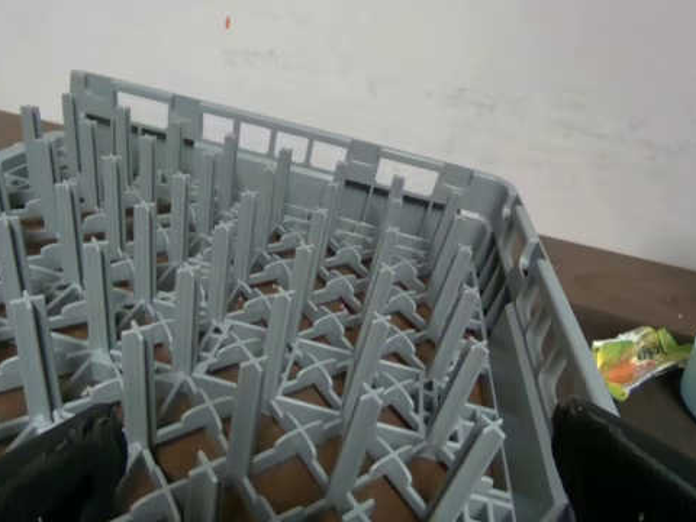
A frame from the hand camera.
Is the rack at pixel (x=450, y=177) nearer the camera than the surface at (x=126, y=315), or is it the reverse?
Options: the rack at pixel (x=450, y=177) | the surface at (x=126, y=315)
the surface at (x=126, y=315)
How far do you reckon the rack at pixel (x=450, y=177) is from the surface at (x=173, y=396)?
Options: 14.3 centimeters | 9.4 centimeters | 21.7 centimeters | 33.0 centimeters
33.0 centimeters
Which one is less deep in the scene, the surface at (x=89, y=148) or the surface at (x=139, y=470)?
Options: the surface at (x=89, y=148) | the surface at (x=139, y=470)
the surface at (x=139, y=470)
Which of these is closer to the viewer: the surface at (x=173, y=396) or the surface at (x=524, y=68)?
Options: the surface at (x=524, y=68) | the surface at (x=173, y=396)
the surface at (x=173, y=396)
